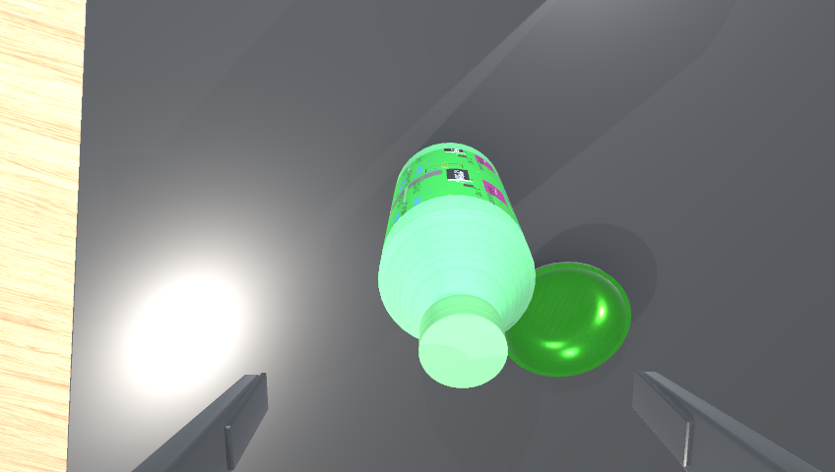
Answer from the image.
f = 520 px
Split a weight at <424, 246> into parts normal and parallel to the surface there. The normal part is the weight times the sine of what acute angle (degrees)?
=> 32 deg
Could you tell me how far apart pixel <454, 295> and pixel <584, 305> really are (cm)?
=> 20 cm
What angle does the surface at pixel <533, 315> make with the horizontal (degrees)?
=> 0 deg
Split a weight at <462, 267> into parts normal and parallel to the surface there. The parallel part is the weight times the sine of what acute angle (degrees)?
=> 58 deg
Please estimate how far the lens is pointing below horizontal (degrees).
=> 67 deg
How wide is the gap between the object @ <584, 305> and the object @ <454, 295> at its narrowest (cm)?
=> 3 cm
